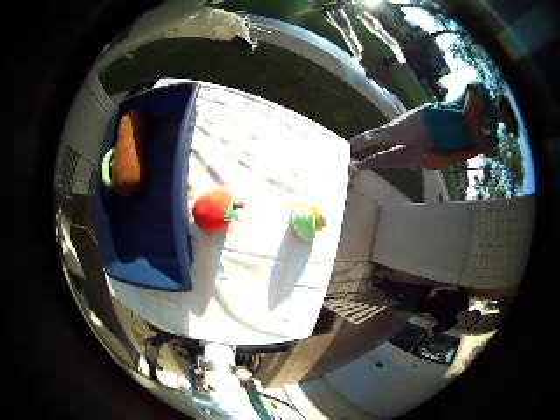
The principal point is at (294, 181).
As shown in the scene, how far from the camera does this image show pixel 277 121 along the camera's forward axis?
34.3cm

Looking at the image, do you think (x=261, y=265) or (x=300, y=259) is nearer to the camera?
(x=261, y=265)

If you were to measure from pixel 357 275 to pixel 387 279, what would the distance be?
518 mm

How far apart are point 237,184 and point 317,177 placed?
22.0cm

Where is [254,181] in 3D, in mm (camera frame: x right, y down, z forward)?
(-90, -31, 306)

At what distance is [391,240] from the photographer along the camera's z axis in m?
1.381

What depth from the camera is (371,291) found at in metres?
1.461

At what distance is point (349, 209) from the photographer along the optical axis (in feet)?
4.638

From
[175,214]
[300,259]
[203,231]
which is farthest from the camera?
[300,259]

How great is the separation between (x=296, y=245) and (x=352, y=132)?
74.05 inches

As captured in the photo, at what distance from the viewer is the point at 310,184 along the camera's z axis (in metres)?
0.366

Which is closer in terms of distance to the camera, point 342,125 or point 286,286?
point 286,286

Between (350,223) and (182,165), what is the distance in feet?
5.057

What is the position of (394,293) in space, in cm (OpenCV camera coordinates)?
(137.5, 133.2, 118.4)

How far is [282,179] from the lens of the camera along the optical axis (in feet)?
1.098

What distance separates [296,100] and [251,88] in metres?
0.545

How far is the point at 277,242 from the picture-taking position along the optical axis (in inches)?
12.31

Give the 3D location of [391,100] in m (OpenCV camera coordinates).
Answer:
(2.178, -2.069, 2.052)

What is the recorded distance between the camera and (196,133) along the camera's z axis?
256 mm

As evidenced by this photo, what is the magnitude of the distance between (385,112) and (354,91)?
0.808 meters

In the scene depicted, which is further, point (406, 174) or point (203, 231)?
point (406, 174)

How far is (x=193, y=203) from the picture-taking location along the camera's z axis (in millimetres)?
245

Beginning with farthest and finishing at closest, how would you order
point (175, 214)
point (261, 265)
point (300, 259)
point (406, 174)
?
point (406, 174), point (300, 259), point (261, 265), point (175, 214)
